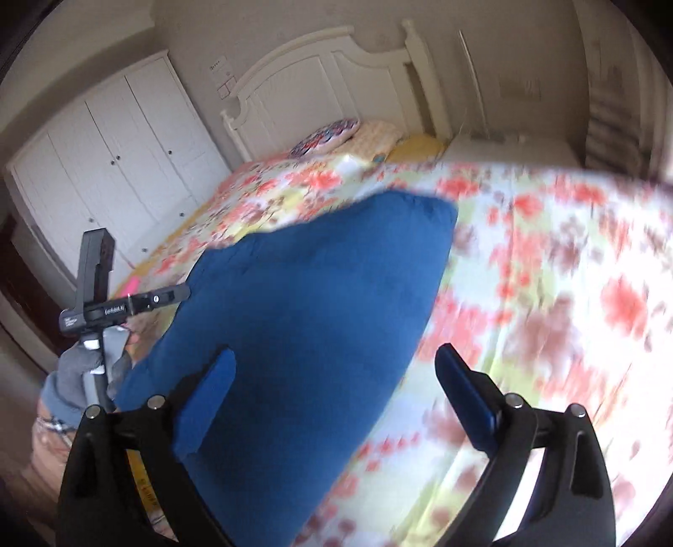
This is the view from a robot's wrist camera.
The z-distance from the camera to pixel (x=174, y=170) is 170.4 cm.
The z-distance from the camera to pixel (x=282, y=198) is 50.7 cm.
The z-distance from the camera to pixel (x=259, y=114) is 145.2 cm.
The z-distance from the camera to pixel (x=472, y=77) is 69.6 cm.
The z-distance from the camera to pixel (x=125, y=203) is 147.4 cm.
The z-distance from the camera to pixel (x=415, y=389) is 19.0 cm.
